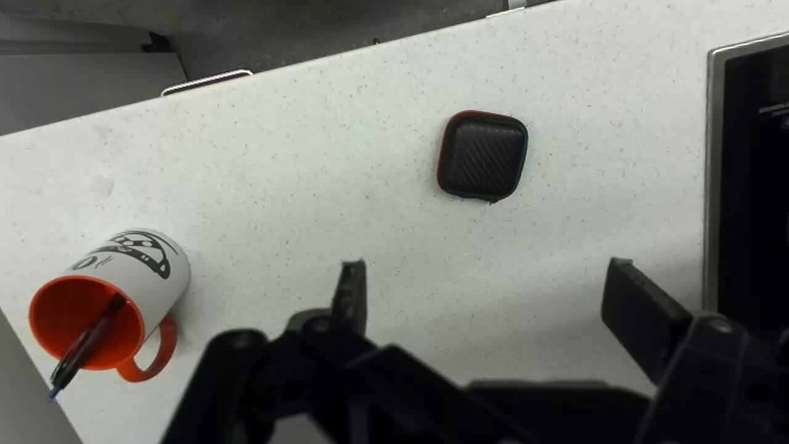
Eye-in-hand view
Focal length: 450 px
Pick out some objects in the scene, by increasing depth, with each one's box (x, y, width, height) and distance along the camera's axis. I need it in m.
black pen: [47, 293, 79, 109], 0.350 m
white and orange mug: [29, 229, 161, 153], 0.370 m
black screen device: [705, 34, 84, 302], 0.444 m

